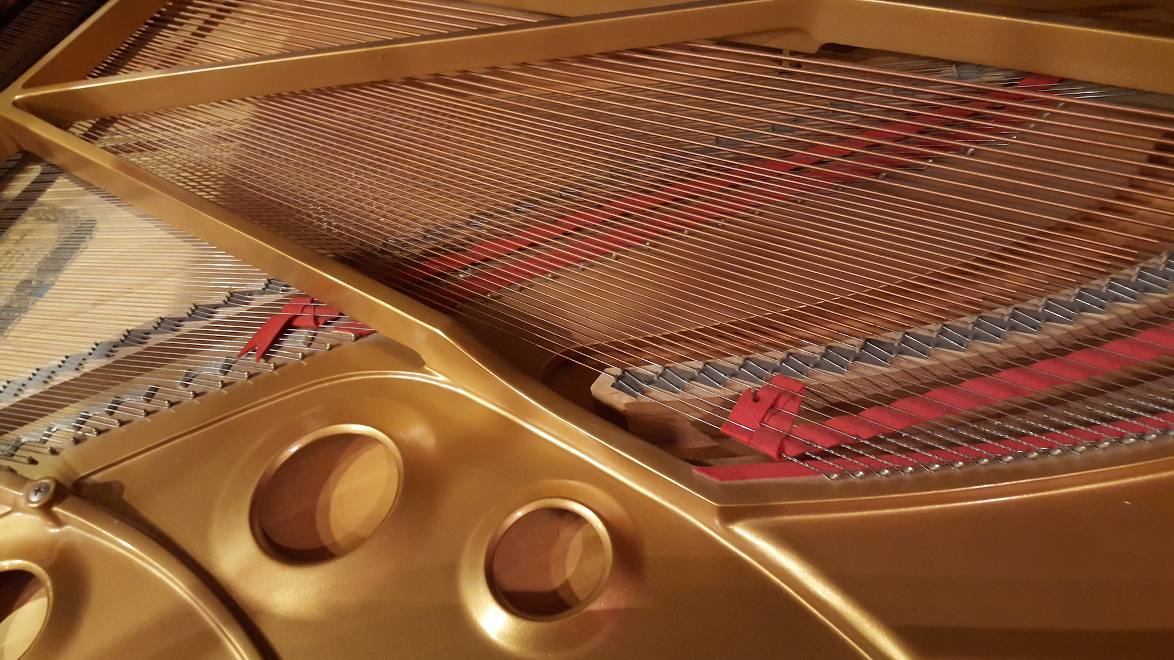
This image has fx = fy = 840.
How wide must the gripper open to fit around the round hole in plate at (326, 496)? approx. 8.6 centimeters
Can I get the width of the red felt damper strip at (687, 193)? approx. 2.6 centimeters
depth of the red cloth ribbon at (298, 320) approx. 51.8 centimeters
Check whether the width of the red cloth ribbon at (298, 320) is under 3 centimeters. yes
